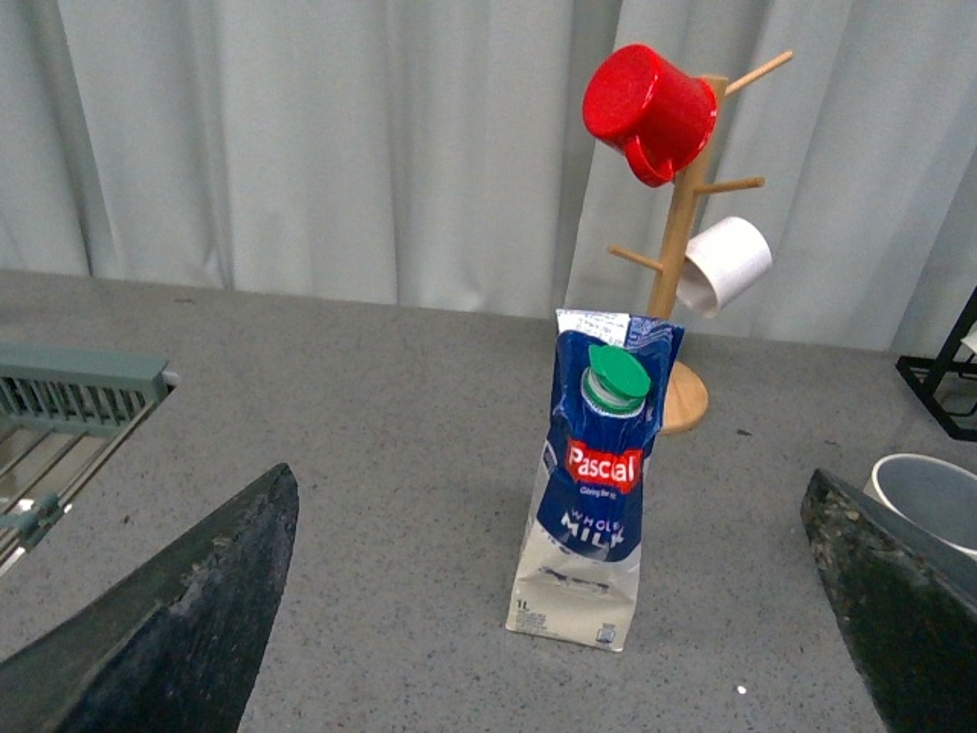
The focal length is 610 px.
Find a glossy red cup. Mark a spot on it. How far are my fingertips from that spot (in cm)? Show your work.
Where the fingertips would meet: at (549, 486), depth ≈ 10.2 cm
Glossy red cup: at (649, 110), depth ≈ 39.4 cm
Forward = object depth - fingertip depth = 39.4 - 10.2 = 29.2 cm
Right of the fingertips ≈ 9.5 cm
Down from the fingertips ≈ -19.1 cm
Straight-line distance = √(forward² + right² + down²) = √(29.2² + 9.5² + (-19.1)²) = 36.2 cm
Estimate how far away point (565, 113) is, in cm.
59.5
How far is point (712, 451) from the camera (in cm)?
54.1
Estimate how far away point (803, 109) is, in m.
0.561
